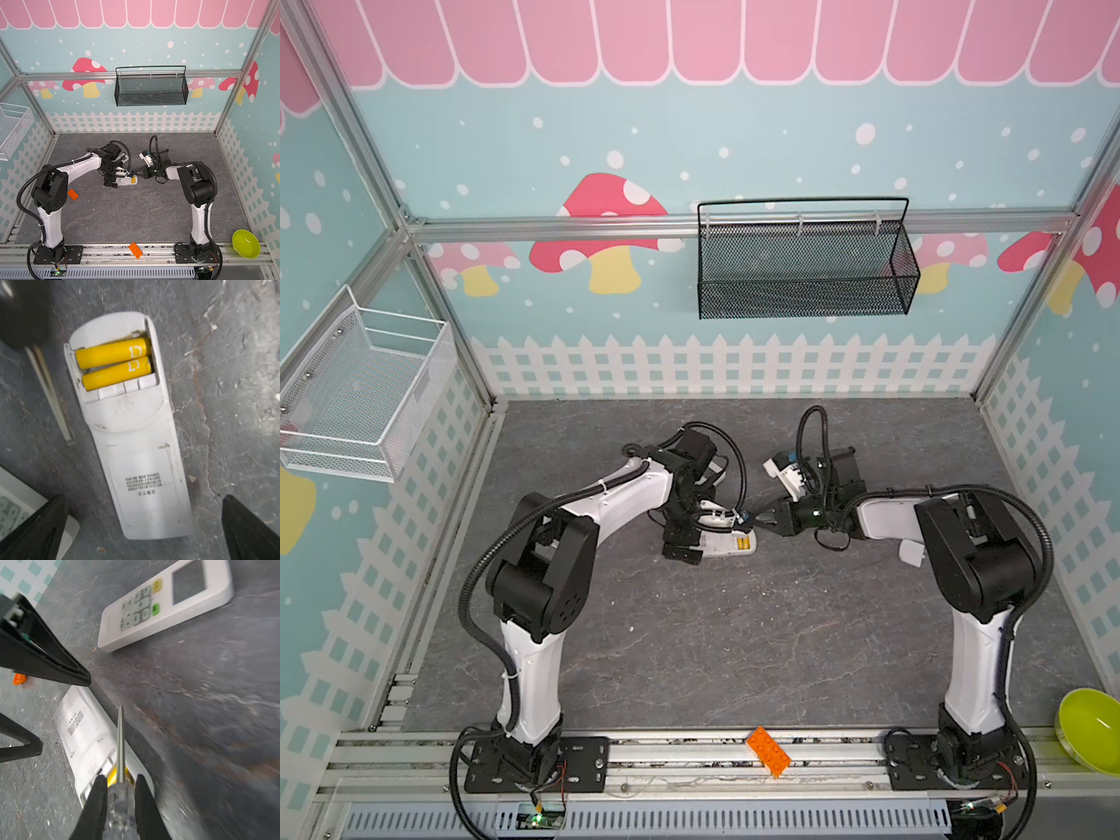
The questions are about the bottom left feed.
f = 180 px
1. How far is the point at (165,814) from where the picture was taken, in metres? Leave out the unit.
0.124
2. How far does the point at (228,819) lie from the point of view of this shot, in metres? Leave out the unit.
0.106
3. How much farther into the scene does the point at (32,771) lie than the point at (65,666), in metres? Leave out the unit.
0.100
